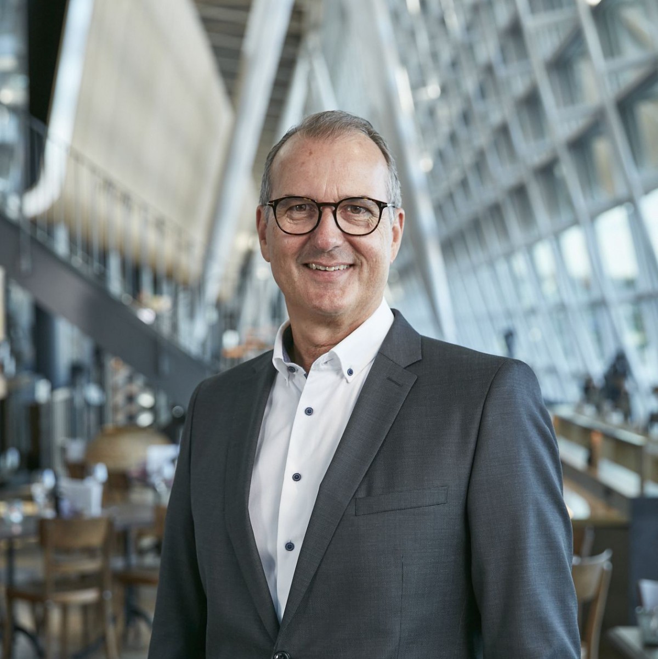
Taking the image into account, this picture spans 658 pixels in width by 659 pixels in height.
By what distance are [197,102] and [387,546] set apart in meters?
15.1

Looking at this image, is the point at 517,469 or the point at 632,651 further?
the point at 632,651

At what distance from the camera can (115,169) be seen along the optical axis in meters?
13.0

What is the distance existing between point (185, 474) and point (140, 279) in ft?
59.4

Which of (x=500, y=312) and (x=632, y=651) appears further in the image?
(x=500, y=312)

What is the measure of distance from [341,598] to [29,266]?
6856 millimetres

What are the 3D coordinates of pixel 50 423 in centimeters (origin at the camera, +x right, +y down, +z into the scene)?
(-371, 126, 1091)

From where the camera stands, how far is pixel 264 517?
1443mm

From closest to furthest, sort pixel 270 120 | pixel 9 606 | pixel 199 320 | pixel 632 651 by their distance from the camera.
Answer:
pixel 632 651, pixel 9 606, pixel 199 320, pixel 270 120

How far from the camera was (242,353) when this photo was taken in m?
12.9

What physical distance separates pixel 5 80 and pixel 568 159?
7546 mm

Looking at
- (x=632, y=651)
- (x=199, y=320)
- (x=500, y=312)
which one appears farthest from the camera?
(x=500, y=312)

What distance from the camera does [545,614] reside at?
121 centimetres

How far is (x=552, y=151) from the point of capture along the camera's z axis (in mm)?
11680

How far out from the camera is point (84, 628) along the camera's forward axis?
597 cm

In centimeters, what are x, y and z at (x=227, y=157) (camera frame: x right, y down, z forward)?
(-209, -354, 1681)

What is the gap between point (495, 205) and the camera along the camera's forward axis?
16328 millimetres

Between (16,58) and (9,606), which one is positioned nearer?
(9,606)

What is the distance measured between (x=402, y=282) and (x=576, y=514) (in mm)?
27530

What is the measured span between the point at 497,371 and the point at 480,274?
18208 mm

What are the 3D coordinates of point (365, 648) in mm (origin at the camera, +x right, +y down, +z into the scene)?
(56, 493, 1263)

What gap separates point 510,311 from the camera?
674 inches

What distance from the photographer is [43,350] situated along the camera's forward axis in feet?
39.6
